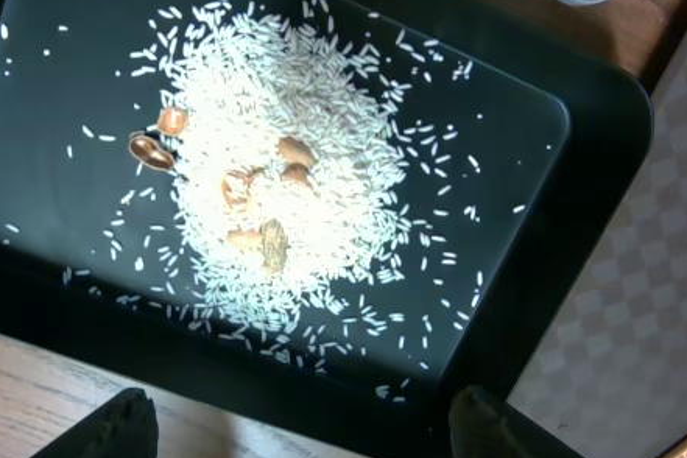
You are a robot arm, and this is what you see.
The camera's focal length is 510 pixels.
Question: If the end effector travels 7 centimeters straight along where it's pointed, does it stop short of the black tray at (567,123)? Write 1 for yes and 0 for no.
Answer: 1

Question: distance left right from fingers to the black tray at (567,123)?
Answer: Right 122 millimeters.

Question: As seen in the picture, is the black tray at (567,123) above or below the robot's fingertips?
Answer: Above.

